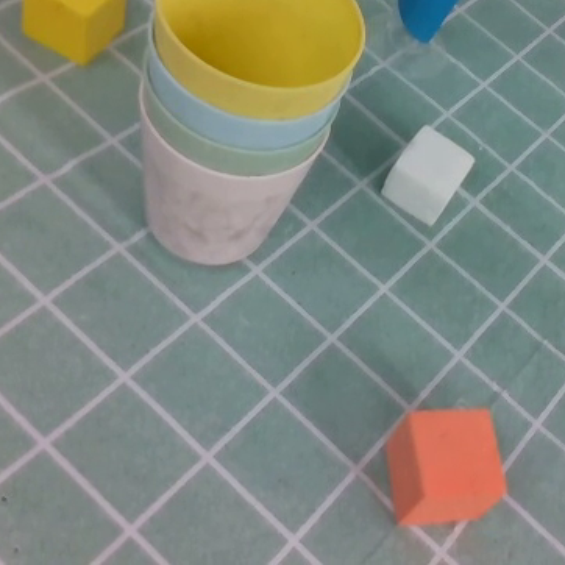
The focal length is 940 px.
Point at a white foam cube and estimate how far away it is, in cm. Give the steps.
Position in the image: (426, 172)
Edges: (404, 209), (450, 139)
Span in pixels = sqrt((450 - 404)^2 + (209 - 139)^2) = 84 px
True span: about 4.5 cm
Depth = focal length * true span / span in pixels = 940 * 4.5 / 84 = 50.4 cm
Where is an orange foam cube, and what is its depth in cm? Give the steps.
Position in the image: (445, 465)
Edges: (438, 409), (453, 524)
Span in pixels = sqrt((453 - 438)^2 + (524 - 409)^2) = 116 px
True span: about 5.3 cm
Depth = focal length * true span / span in pixels = 940 * 5.3 / 116 = 42.9 cm
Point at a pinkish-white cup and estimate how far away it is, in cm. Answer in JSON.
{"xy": [214, 208], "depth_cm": 40.4}
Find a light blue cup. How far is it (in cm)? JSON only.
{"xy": [236, 120], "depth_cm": 35.0}
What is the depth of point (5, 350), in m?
0.40
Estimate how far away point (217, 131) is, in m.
0.36
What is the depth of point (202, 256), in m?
0.45
